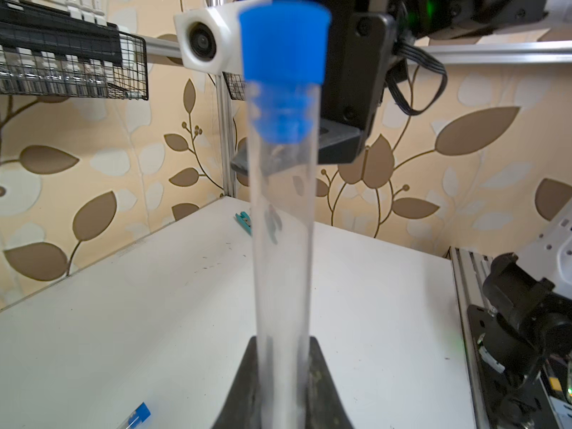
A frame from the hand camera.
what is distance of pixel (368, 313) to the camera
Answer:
approximately 43.2 centimetres
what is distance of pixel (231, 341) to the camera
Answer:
approximately 37.3 centimetres
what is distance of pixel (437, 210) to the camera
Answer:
approximately 61.9 centimetres
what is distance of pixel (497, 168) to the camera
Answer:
approximately 53.3 centimetres
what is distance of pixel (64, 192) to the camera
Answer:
approximately 47.1 centimetres
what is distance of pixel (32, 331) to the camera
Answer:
approximately 37.4 centimetres
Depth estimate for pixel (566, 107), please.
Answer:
approximately 45.5 centimetres
